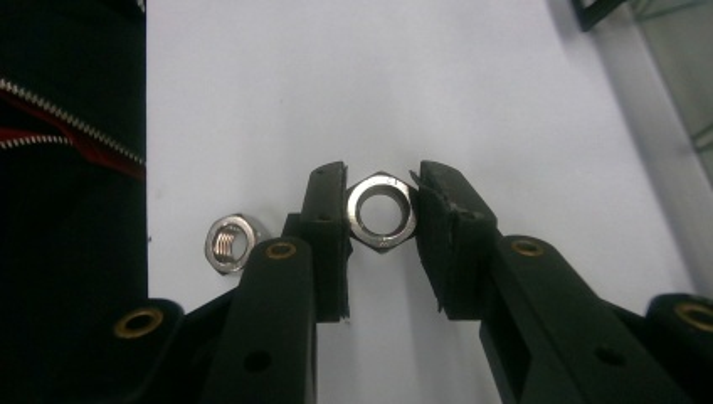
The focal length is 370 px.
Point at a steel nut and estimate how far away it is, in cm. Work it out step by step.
Location: (382, 184)
Endpoints: (381, 172), (381, 253)
Size in the image = 253 − 172 = 81 px
True size ≈ 2.0 cm
Distance = focal length × true size / size in the image = 370 × 2.0 / 81 = 9.1 cm
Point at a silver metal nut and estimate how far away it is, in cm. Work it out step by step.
Location: (236, 224)
Endpoints: (212, 265), (250, 218)
Size in the image = √((250 − 212)² + (265 − 218)²) = 60 px
True size ≈ 2.1 cm
Distance = focal length × true size / size in the image = 370 × 2.1 / 60 = 12.9 cm
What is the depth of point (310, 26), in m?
0.16
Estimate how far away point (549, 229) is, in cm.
11.6
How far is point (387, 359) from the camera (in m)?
0.12
